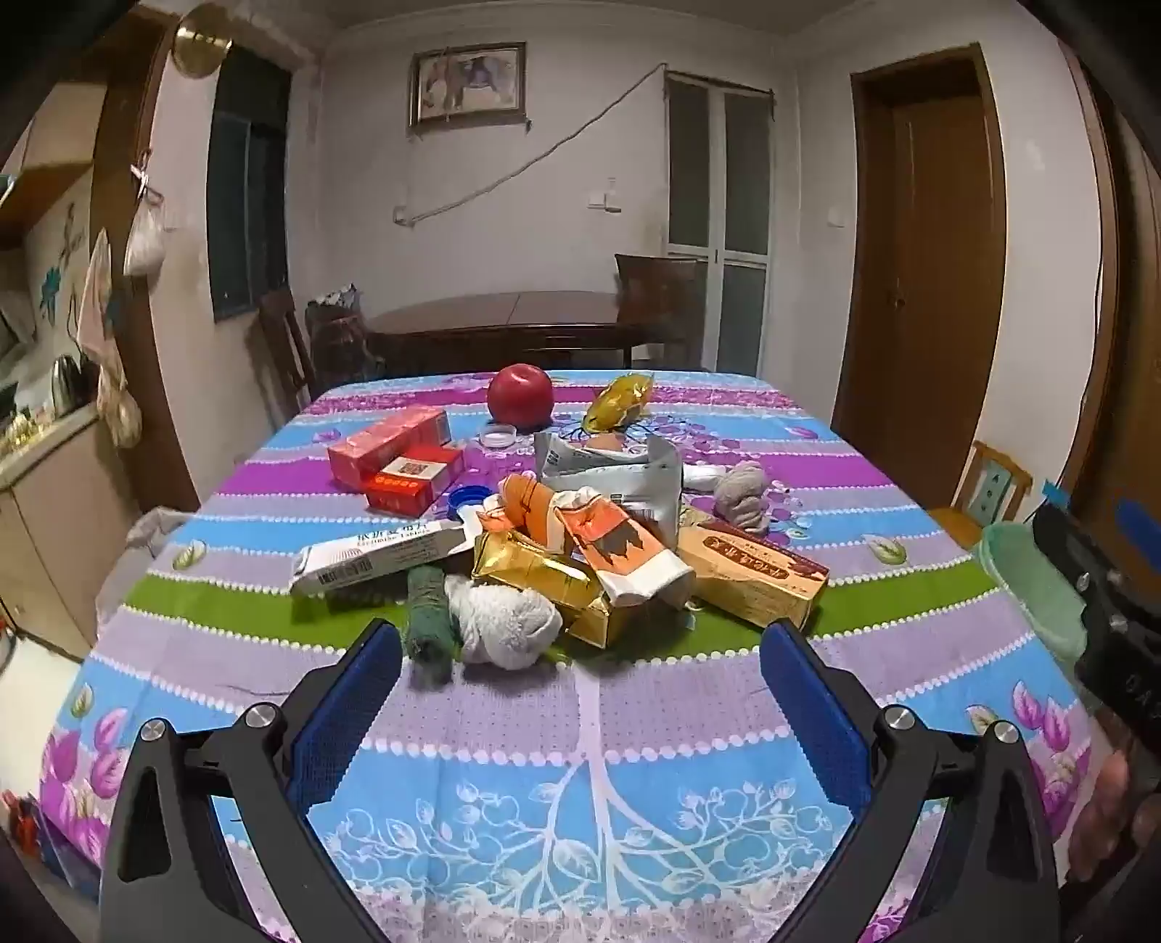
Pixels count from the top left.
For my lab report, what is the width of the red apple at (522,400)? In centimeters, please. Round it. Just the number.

7

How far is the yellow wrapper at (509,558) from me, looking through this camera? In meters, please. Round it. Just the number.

0.25

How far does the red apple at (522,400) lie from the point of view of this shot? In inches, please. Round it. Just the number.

19

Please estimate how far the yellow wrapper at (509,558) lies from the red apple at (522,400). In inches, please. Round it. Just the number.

10

